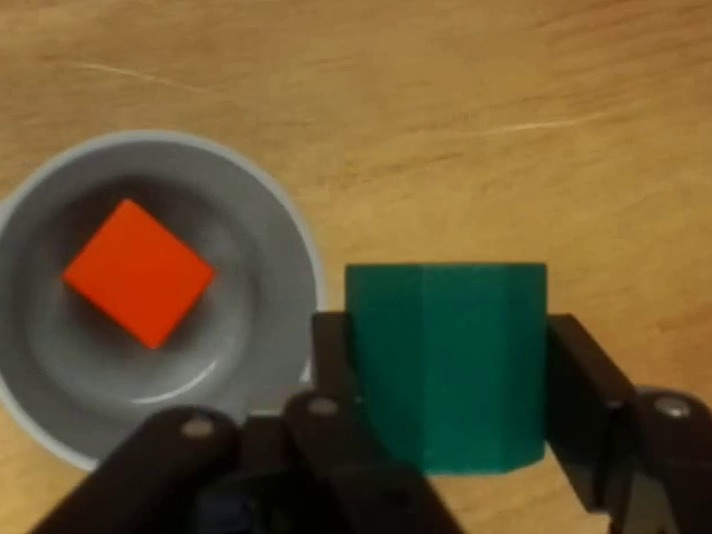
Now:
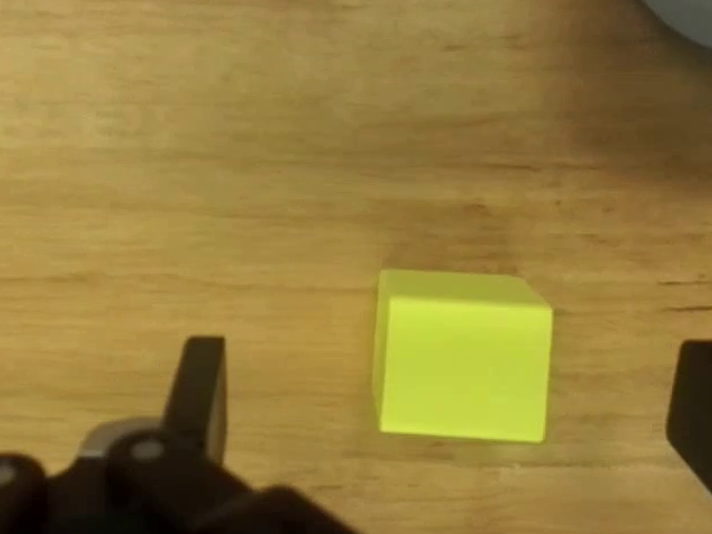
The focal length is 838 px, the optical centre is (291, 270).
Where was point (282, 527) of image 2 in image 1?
on the gripper
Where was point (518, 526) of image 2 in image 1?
out of view
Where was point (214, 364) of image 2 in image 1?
on the gripper
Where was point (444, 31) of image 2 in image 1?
out of view
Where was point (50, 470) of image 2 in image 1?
on the gripper
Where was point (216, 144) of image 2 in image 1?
out of view
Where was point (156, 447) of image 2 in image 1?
on the gripper
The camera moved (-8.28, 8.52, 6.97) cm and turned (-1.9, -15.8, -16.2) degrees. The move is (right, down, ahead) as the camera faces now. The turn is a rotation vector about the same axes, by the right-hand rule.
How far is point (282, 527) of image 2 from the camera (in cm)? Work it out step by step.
Same point in image 1: it moves with the camera, so can't triangulate
Depth ≈ 9.2 cm
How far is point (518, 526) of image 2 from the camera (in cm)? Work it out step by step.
Same point in image 1: out of view, so can't triangulate
Depth ≈ 20.3 cm
